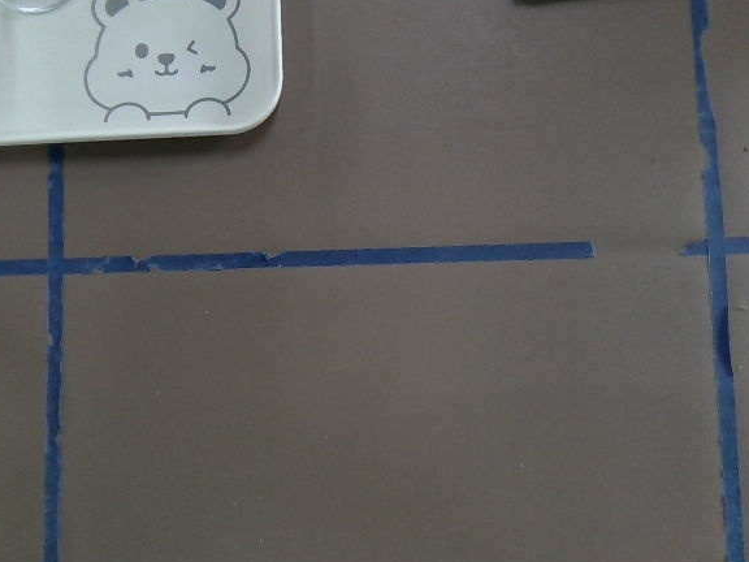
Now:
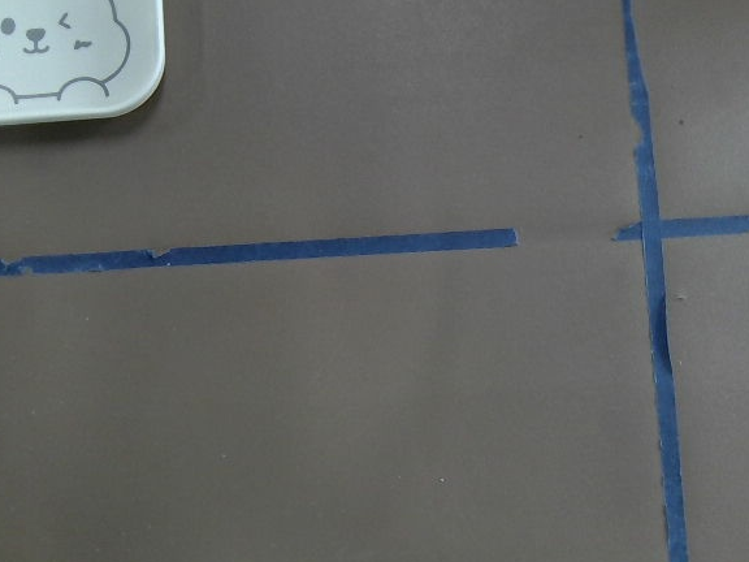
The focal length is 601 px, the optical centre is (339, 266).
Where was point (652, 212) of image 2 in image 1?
[717, 231]
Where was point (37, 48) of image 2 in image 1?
[167, 71]
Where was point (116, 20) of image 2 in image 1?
[238, 47]
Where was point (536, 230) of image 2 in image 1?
[611, 244]
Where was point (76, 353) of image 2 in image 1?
[196, 341]
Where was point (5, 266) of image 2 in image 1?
[136, 263]
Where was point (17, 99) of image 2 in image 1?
[149, 116]
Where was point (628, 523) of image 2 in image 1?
[690, 510]
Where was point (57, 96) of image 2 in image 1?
[185, 114]
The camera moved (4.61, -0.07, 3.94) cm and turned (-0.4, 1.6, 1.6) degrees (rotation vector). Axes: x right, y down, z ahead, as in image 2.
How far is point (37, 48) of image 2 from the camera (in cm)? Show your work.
Match in image 1: (167, 71)
Lens distortion: small
Corrected for the turn = (167, 71) rotated by (0.4, -1.6, -1.6) degrees = (143, 70)
Disparity in x = 143 - 37 = 106 px
Pixels from centre = 143 - 339 = -196 px
Depth = (focal length · move right - pixels from centre · move ahead) / disparity = (601 · 4.61 - (-196) · 3.94) / 106 = (2770.61 - (-772.24)) / 106 = 3542.85 / 106 = 33.4 cm
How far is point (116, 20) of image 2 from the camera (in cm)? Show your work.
Match in image 1: (238, 47)
Lens distortion: small
Corrected for the turn = (238, 47) rotated by (0.4, -1.6, -1.6) degrees = (214, 44)
Disparity in x = 214 - 116 = 98 px
Pixels from centre = 214 - 339 = -125 px
Depth = (focal length · move right - pixels from centre · move ahead) / disparity = (601 · 4.61 - (-125) · 3.94) / 98 = (2770.61 - (-492.5)) / 98 = 3263.11 / 98 = 33.3 cm
